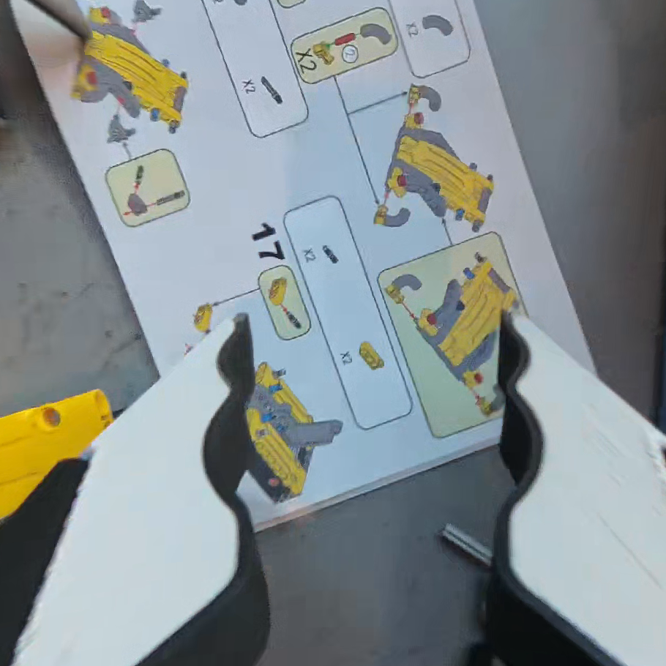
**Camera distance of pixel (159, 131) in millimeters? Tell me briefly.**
Around 185 mm.

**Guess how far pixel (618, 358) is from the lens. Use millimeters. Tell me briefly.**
Roughly 176 mm.

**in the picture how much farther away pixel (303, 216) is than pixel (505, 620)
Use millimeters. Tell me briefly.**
Pixel (303, 216) is 112 mm farther back.

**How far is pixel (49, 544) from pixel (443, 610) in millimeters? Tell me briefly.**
About 137 mm apart.

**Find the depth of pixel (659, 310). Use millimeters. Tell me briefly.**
Depth: 176 mm.

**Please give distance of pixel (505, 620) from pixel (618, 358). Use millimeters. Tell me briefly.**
Just about 129 mm.

